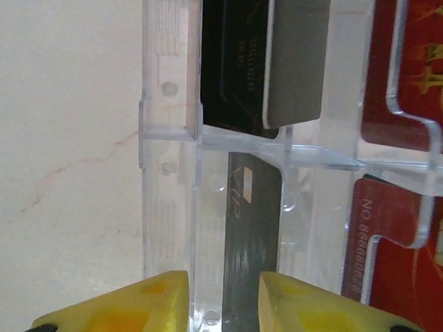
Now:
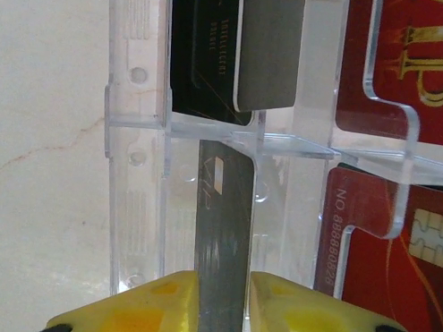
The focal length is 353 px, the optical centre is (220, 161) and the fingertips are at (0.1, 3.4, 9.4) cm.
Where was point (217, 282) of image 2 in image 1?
[246, 288]
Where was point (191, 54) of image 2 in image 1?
[222, 70]
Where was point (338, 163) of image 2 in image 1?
[364, 174]
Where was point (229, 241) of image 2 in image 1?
[258, 248]
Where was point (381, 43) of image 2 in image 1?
[405, 58]
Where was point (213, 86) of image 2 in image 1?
[242, 101]
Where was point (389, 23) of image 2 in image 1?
[412, 40]
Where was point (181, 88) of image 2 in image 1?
[210, 102]
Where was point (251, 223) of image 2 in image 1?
[279, 231]
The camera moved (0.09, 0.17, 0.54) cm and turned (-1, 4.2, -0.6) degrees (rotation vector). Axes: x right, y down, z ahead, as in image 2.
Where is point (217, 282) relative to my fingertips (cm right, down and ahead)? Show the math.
In image 1: (246, 288)
Lens distortion: small
Corrected for the turn = (246, 288) rotated by (1, -4.2, 0.6) degrees = (219, 281)
Parallax in x = 219 - 217 = 2 px, too small to triangulate
Estimated depth ≈ 10.5 cm
Right of the camera = (x - centre x) × depth / focal length = (217 - 220) × 10.5 / 353 = -0.1 cm
Down from the camera = (y - centre y) × depth / focal length = (282 - 161) × 10.5 / 353 = 3.6 cm
From the fingertips = (right, down, depth) - fingertips = (-0.1, 3.6, 10.5) - (0.1, 3.4, 9.4) = (-0.2, 0.2, 1.1) cm
Between the fingers? maybe
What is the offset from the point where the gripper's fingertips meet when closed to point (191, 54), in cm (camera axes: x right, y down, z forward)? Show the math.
In image 1: (222, 70)
Lens distortion: small
Corrected for the turn = (222, 70) rotated by (1, -4.2, 0.6) degrees = (197, 63)
Parallax in y = 63 - 54 = 9 px, too small to triangulate
Estimated depth ≈ 10.9 cm
Right of the camera = (x - centre x) × depth / focal length = (191 - 220) × 10.9 / 353 = -0.9 cm
Down from the camera = (y - centre y) × depth / focal length = (54 - 161) × 10.9 / 353 = -3.3 cm
From the fingertips = (right, down, depth) - fingertips = (-0.9, -3.3, 10.9) - (0.1, 3.4, 9.4) = (-1.0, -6.7, 1.5) cm
Between the fingers? no
